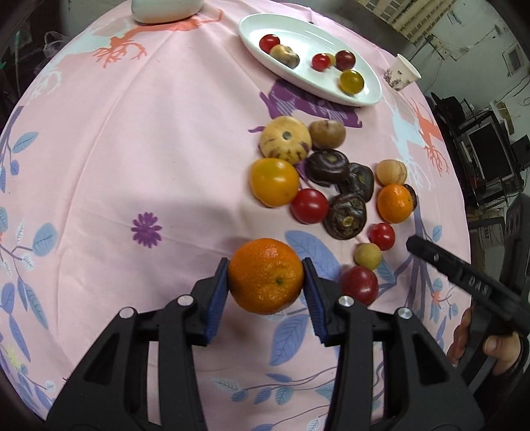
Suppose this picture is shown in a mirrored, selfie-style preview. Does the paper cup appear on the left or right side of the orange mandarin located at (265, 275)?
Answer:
left
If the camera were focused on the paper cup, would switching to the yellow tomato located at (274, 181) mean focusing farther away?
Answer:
no
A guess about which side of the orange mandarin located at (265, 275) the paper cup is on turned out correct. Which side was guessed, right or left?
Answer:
right
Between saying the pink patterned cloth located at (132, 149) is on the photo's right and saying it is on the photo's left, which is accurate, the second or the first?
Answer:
the second
